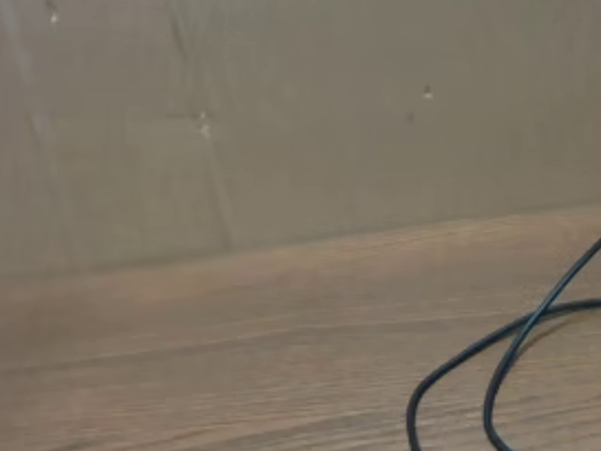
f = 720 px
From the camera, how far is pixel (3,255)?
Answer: 27.6 inches or so.
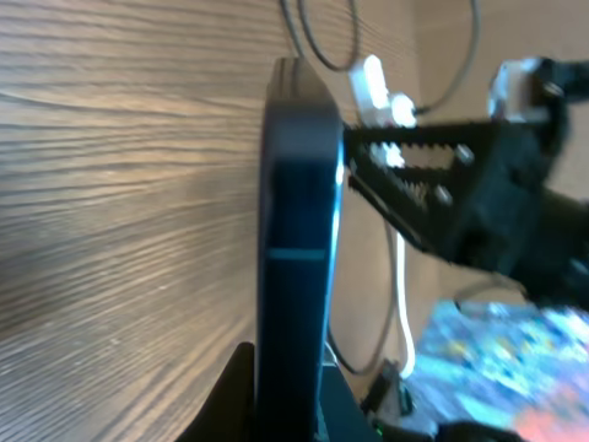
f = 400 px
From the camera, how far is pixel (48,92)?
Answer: 7.3 inches or so.
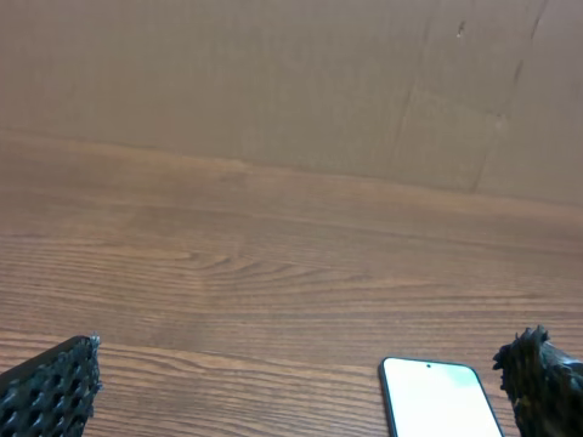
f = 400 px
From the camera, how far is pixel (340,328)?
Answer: 13.4 inches or so.
